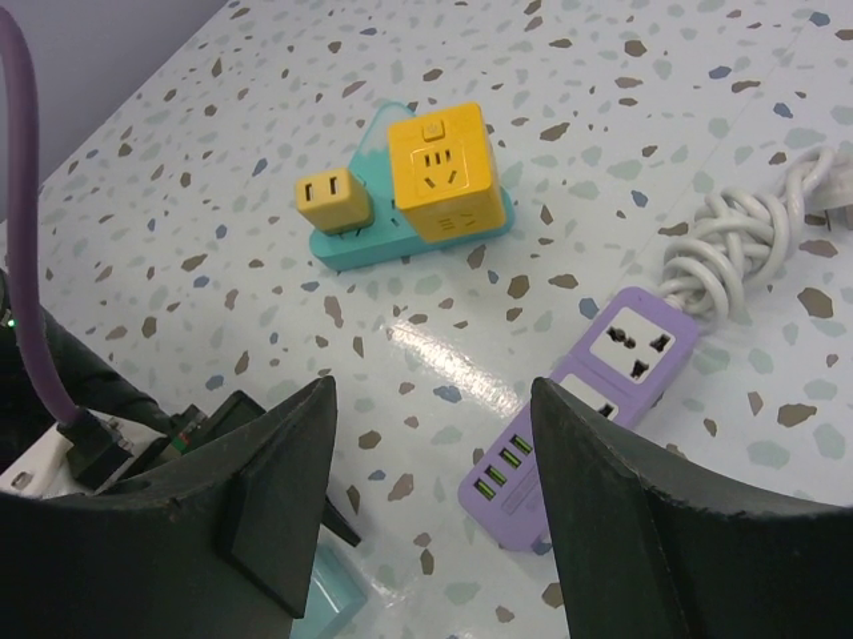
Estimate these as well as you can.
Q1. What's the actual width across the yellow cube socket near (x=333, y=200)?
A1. Around 47 mm

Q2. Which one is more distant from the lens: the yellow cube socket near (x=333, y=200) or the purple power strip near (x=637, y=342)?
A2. The yellow cube socket

